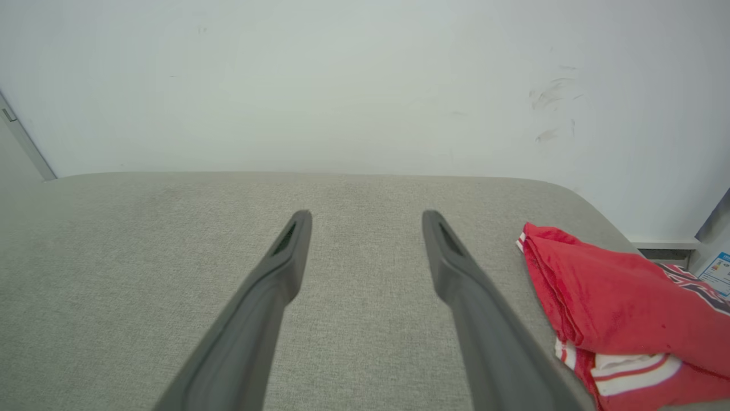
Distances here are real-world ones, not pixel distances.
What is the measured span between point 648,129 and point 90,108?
1.379m

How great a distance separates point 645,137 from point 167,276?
957mm

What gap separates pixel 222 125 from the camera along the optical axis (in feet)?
2.247

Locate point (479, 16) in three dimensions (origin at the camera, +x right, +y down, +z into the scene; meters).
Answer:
(0.224, -0.361, 0.529)

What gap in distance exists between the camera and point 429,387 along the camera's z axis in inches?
8.58

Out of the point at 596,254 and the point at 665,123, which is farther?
the point at 665,123

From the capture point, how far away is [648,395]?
0.657 feet

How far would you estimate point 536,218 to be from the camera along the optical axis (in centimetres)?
39.8

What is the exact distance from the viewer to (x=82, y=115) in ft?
2.352

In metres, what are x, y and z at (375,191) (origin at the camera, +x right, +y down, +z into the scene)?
(0.019, -0.019, 0.461)

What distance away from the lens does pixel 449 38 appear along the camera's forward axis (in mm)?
553

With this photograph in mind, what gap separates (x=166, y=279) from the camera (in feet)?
1.002

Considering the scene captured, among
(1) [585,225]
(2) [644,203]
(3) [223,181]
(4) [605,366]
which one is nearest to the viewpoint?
(4) [605,366]

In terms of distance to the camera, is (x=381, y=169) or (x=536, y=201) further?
(x=381, y=169)

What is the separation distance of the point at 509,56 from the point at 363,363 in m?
0.620

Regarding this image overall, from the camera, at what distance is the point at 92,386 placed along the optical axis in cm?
22.0

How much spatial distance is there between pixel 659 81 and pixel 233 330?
2.861ft

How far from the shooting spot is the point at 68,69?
0.652 meters

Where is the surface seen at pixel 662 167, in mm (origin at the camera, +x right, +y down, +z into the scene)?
(734, -87, 652)

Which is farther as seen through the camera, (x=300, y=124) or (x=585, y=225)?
(x=300, y=124)

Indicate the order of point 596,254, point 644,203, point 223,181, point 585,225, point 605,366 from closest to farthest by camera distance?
point 605,366
point 596,254
point 585,225
point 223,181
point 644,203

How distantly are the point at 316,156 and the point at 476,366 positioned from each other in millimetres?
674

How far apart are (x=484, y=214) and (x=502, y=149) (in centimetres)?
33.6
